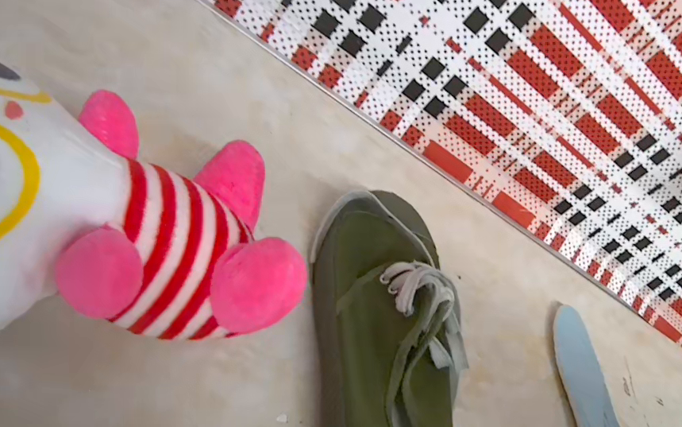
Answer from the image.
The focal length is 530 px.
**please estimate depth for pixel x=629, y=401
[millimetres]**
Approximately 543 mm

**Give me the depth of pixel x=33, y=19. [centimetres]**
Approximately 39.4 cm

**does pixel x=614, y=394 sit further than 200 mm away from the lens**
Yes

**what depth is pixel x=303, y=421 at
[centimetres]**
Approximately 32.2 cm

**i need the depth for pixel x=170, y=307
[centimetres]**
Approximately 26.6 cm

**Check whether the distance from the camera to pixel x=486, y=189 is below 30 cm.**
No

